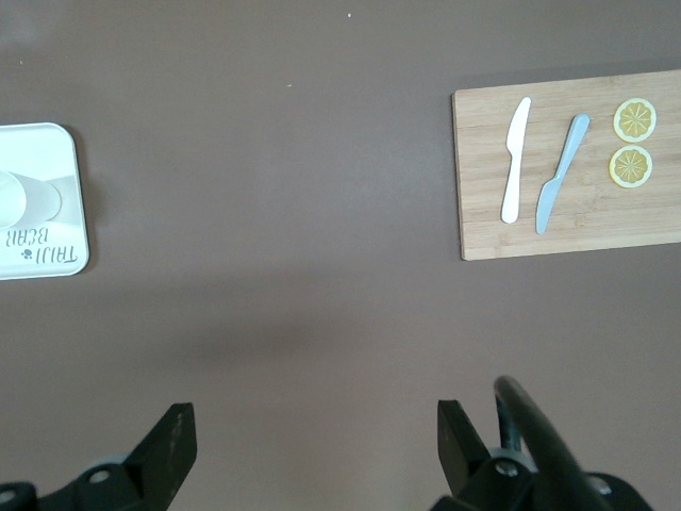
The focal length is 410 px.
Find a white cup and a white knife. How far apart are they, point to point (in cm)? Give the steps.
White cup: at (29, 201), depth ≈ 56.6 cm
White knife: at (518, 122), depth ≈ 57.0 cm
Offset in the image plane ≈ 69.0 cm
Depth offset = 57.0 - 56.6 = 0.4 cm
Distance = sqrt(offset in the image plane^2 + depth offset^2) = sqrt(69.0^2 + 0.4^2) = 69.0 cm
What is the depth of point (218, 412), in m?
0.633
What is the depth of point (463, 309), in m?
0.612
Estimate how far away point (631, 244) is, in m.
0.588
